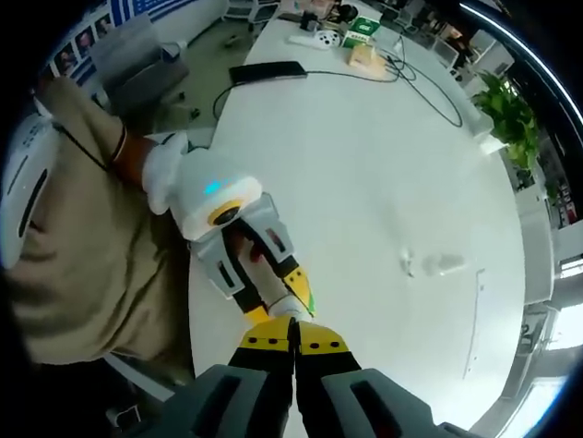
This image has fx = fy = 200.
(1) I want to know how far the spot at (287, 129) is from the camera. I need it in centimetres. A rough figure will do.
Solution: 30 cm
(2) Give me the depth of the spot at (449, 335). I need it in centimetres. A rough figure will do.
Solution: 24 cm
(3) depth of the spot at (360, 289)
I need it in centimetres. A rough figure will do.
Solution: 24 cm
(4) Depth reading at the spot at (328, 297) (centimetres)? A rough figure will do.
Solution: 23 cm
